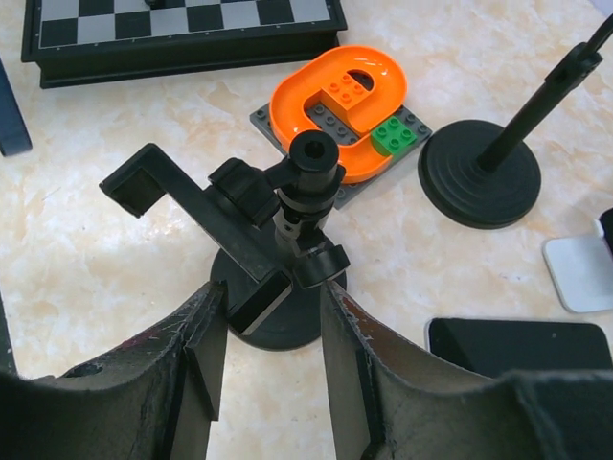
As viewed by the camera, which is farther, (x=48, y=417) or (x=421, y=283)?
(x=421, y=283)

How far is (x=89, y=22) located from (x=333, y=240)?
322 mm

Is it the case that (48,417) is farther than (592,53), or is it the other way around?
(592,53)

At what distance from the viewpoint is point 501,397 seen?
35 mm

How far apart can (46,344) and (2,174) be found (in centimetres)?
17.0

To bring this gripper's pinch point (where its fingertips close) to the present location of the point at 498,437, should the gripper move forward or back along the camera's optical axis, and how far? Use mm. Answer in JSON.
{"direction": "back", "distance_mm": 113}

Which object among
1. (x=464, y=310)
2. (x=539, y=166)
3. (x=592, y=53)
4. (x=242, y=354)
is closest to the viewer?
(x=592, y=53)

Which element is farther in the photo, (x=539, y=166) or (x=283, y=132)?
(x=539, y=166)

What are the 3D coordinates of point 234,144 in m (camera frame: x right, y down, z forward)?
(-0.071, -0.083, 0.400)

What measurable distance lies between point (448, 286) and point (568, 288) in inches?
4.00

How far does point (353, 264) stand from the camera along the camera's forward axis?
0.363 m

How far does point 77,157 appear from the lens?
0.380 meters

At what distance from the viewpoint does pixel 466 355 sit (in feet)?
1.099

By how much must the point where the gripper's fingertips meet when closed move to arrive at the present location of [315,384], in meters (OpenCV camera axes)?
(0.019, 0.099, 0.175)

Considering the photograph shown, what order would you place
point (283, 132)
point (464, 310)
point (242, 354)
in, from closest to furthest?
point (242, 354) < point (464, 310) < point (283, 132)

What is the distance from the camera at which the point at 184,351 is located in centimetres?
8.5

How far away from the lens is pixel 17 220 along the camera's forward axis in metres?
0.352

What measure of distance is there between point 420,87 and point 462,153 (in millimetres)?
97

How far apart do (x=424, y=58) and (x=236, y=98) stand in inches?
8.37

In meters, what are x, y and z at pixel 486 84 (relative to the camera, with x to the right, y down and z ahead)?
(0.192, -0.156, 0.455)

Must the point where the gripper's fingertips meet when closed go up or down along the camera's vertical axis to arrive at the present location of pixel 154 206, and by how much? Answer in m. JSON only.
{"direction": "up", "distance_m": 0.043}

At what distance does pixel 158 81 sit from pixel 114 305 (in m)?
0.234

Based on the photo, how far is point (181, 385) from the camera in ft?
0.251

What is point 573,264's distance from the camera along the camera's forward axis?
1.225 ft

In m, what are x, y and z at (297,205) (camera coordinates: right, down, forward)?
(-0.004, -0.010, 0.166)

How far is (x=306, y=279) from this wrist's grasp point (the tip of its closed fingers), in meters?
0.046

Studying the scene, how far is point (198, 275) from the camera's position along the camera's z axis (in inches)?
13.69
